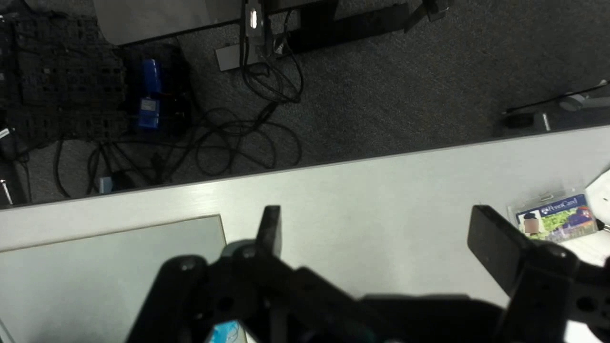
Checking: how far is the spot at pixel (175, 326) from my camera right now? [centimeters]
8.4
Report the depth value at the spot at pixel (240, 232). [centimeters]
46.8
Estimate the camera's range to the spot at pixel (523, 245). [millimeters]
124
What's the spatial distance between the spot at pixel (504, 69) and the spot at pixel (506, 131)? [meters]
0.193
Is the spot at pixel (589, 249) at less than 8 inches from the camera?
no
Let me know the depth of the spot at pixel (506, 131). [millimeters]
1122
